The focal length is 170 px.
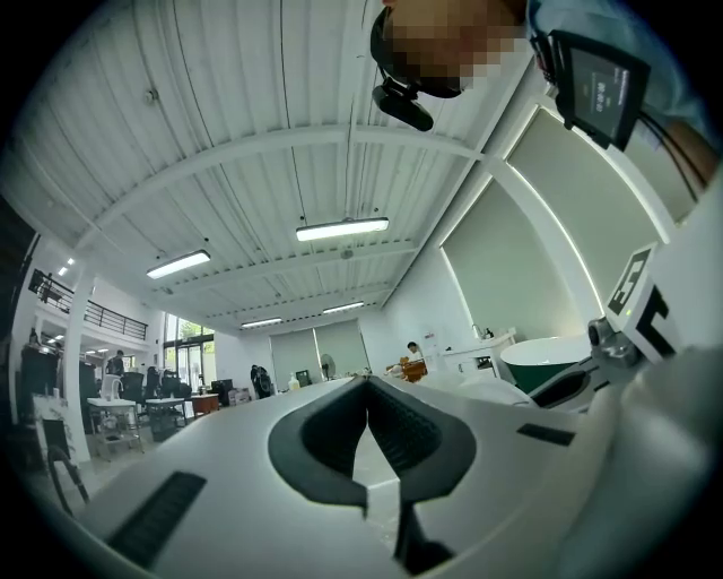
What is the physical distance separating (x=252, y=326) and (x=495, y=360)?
17.427ft

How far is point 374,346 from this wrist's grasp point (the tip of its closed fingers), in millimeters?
5107

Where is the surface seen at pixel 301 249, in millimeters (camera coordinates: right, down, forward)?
(-1038, -668, 2623)

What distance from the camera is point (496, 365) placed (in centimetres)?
154.2

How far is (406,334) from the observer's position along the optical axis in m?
4.650

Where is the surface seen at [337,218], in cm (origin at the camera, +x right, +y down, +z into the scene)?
(-39.1, -99.9, 225.2)

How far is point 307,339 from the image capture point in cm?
475.1

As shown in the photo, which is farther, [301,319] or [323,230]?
[301,319]

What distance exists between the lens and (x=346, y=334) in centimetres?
506.3

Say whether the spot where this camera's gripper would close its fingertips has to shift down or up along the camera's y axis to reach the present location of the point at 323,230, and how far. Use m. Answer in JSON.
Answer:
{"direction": "up", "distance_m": 0.770}

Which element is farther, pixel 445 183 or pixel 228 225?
pixel 445 183

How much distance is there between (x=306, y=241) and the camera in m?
2.490

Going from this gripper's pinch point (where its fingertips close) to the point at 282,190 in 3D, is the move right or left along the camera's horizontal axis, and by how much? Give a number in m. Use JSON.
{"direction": "left", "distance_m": 0.923}

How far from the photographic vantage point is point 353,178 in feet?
5.771

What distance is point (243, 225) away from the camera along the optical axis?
1.847 m

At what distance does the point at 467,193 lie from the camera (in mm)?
2016

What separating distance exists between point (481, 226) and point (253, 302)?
15.975 ft

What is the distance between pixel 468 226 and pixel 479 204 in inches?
14.97

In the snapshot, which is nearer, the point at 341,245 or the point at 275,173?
the point at 275,173

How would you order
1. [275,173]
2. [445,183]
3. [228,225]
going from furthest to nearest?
[445,183], [228,225], [275,173]

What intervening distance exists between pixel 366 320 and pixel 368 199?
12.413ft

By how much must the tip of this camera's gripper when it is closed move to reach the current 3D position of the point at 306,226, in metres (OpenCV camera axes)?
(-0.695, -0.804, 1.768)

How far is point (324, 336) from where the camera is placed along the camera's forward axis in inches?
193.72

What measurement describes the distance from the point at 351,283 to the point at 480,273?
2886 mm

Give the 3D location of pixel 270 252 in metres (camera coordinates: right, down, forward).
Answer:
(-1.493, -0.599, 2.462)

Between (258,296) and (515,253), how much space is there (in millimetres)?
4782

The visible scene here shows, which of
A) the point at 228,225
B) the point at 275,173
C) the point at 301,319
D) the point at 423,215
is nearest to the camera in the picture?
the point at 275,173
